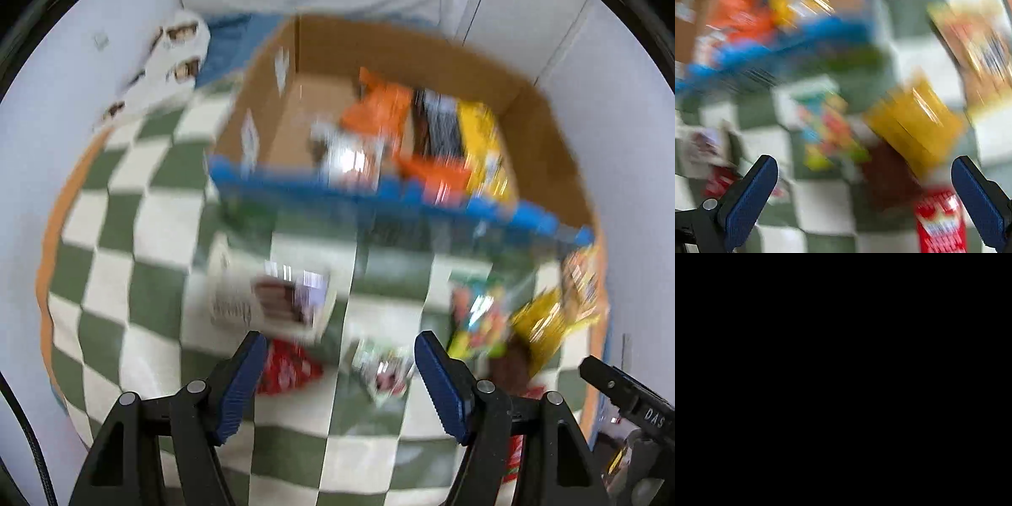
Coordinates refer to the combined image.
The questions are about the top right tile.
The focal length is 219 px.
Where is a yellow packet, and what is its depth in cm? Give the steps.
Pixel: (911, 121)
Endpoints: (893, 148), (942, 102)
Span in pixels = √((942 − 893)² + (148 − 102)²) = 67 px
Physical span ≈ 7.1 cm
Distance from the camera = focal length × physical span ÷ span in pixels = 219 × 7.1 ÷ 67 = 23.2 cm
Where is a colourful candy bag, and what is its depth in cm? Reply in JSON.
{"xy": [829, 131], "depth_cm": 24.9}
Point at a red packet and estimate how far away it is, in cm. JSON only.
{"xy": [942, 237], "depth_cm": 19.8}
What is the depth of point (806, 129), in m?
0.25
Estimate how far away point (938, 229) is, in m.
0.20
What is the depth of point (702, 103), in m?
0.28
